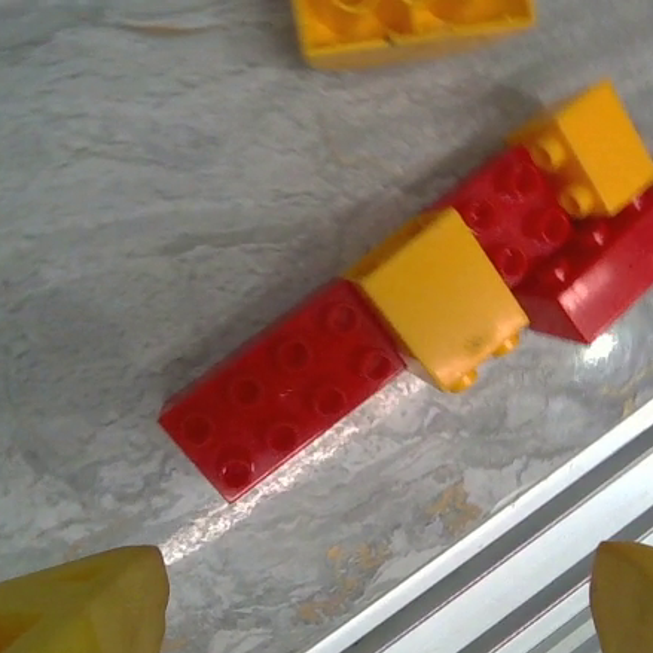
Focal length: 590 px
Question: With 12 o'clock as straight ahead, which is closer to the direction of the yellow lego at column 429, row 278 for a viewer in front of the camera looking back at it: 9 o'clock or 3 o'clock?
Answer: 9 o'clock

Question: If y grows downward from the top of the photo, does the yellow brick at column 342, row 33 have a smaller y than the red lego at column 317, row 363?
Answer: yes

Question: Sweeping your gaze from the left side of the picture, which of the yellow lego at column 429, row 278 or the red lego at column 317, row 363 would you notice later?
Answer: the yellow lego

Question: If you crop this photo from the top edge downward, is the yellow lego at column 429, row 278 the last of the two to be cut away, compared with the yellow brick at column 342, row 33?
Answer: yes

